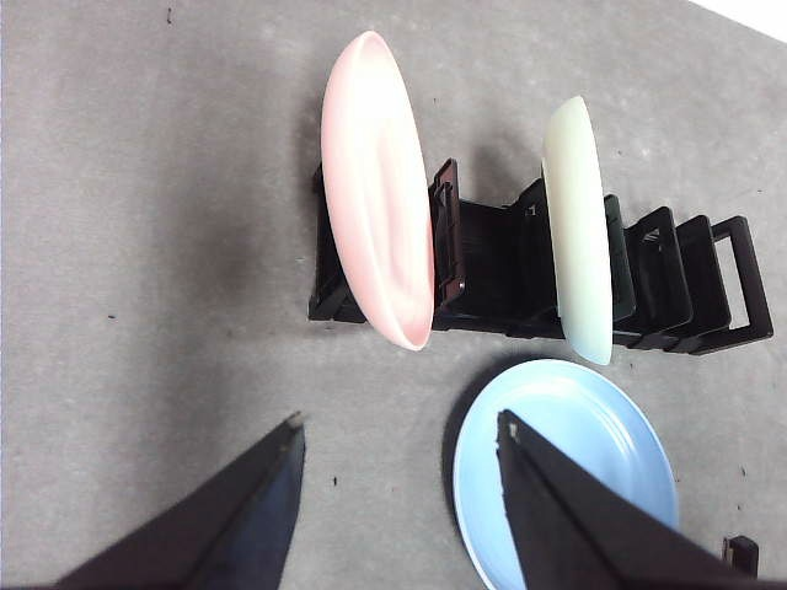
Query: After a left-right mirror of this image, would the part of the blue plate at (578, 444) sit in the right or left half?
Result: left
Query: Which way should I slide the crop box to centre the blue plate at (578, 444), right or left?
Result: right
